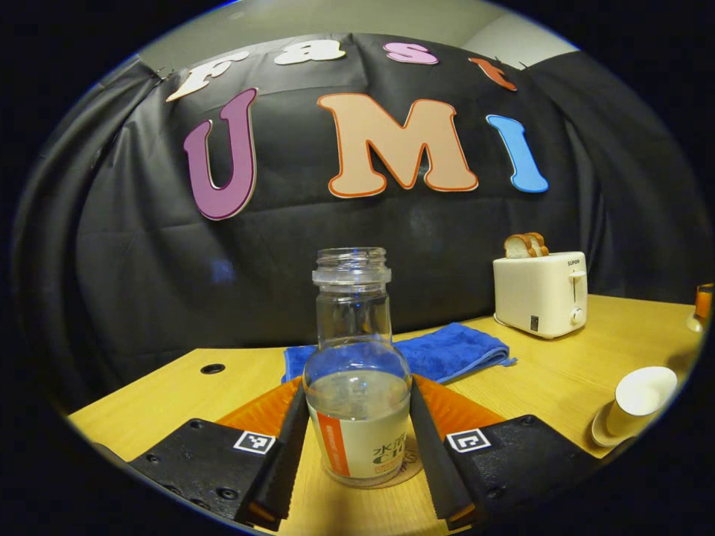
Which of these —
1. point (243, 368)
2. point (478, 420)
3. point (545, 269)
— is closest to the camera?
point (478, 420)

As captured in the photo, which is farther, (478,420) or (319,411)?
(319,411)

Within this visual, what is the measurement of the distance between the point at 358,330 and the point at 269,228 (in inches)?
16.34

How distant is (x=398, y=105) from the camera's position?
1.449 feet

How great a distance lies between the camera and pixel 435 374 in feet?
0.878

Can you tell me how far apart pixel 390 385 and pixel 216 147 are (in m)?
0.621

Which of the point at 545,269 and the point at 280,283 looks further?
the point at 280,283

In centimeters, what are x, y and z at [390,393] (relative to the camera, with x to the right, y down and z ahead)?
(1.6, 6.8, 9.9)

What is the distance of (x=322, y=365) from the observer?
107 mm

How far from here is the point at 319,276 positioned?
10.6 centimetres

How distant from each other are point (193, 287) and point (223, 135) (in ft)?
1.387

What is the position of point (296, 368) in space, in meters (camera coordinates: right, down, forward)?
(-0.085, 0.159, 0.299)

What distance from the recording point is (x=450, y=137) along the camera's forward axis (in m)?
0.459

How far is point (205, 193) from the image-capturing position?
43.9 centimetres

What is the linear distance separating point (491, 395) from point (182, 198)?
0.724 meters

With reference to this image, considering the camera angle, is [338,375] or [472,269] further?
[472,269]

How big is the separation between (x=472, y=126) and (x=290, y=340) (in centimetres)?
75.0

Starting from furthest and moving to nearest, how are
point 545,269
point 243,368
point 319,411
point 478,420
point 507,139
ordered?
1. point 507,139
2. point 243,368
3. point 545,269
4. point 319,411
5. point 478,420

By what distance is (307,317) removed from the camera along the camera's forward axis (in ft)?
1.585

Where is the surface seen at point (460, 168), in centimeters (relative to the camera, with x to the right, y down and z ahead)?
(23.5, -26.0, 46.6)

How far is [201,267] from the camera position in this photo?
458 millimetres

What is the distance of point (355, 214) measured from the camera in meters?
0.466

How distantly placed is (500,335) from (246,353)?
0.534 m
